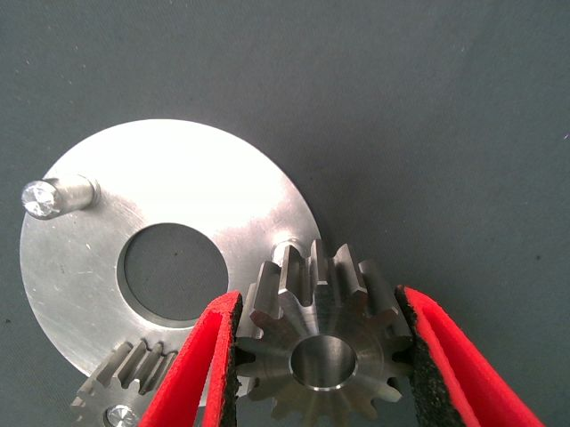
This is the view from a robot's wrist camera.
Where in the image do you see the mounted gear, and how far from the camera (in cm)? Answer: (120, 391), 13 cm
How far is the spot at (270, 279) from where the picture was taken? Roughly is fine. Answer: Around 9 cm
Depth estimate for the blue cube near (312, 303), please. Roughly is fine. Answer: Not in the image
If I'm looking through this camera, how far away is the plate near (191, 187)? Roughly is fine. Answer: Around 14 cm
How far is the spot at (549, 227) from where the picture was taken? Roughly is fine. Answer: Around 15 cm
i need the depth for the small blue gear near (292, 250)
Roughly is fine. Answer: No small blue gear in view
